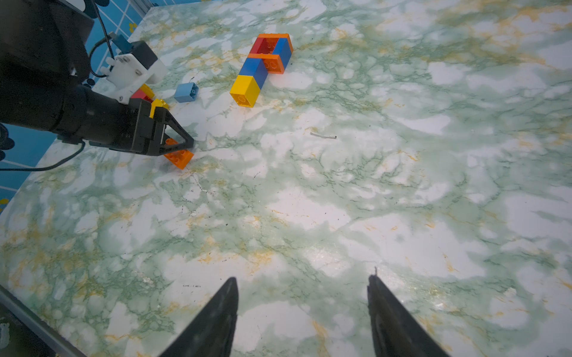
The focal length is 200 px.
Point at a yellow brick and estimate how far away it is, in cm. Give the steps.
Position in the image: (245, 91)
Edge pixels: (233, 85), (257, 96)
Apparent size = √((257 − 233)² + (96 − 85)²) = 26 px
Real size ≈ 4.4 cm
Depth = focal length × real size / apparent size = 200 × 4.4 / 26 = 33.8 cm
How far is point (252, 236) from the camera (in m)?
0.270
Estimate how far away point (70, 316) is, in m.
0.287
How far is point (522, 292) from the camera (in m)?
0.192
